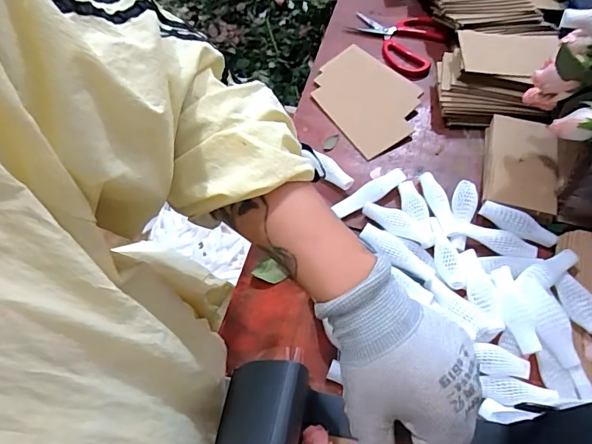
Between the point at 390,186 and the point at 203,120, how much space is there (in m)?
0.30

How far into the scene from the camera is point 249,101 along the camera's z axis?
306 mm

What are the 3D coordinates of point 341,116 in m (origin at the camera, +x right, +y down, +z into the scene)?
(0.066, -0.150, 0.599)

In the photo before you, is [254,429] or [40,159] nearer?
[40,159]

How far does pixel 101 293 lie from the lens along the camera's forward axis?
0.21 metres

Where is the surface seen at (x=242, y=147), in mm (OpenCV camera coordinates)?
(-34, -48, 275)

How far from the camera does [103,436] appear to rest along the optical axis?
0.21 metres

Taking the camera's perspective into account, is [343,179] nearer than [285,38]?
Yes

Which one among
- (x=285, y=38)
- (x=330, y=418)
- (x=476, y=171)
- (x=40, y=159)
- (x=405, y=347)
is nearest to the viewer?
(x=40, y=159)

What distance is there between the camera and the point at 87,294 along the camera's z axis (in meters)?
0.21

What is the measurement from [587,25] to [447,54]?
230 millimetres

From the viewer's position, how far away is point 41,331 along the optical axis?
181 mm

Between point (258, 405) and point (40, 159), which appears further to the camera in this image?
point (258, 405)

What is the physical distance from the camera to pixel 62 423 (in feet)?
0.63

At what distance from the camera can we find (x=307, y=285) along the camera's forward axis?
10.78 inches

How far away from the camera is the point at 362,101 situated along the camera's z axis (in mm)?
616

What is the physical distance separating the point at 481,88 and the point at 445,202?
18.0cm

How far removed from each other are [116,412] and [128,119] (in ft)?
0.50

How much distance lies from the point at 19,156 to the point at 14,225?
3.4cm

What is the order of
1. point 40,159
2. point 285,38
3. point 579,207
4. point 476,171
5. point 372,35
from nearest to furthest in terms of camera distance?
point 40,159 < point 579,207 < point 476,171 < point 372,35 < point 285,38

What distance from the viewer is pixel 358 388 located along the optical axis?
25.8 cm

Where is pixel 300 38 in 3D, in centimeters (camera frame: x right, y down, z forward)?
(2.3, -78.5, 180.9)

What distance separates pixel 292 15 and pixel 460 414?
80.27 inches
